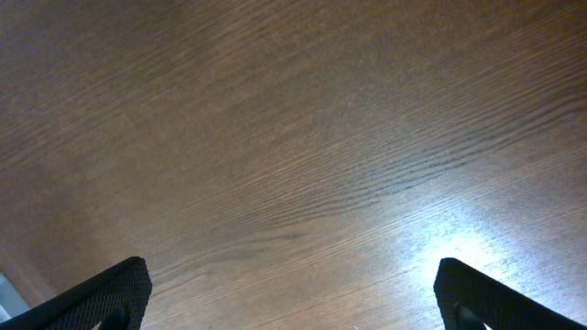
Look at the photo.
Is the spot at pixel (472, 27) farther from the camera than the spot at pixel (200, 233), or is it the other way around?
That would be the spot at pixel (200, 233).
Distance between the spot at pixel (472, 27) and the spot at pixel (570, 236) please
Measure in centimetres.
It comes to 20.7 cm.
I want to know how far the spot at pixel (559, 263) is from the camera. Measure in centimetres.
Around 27.2 cm.
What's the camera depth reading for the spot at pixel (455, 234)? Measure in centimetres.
Somewhere near 27.1 cm.
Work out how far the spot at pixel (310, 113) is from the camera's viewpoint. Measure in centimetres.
The spot at pixel (310, 113) sits about 25.4 cm away.
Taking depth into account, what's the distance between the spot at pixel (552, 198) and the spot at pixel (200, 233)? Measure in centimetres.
Best guess: 31.9 cm.
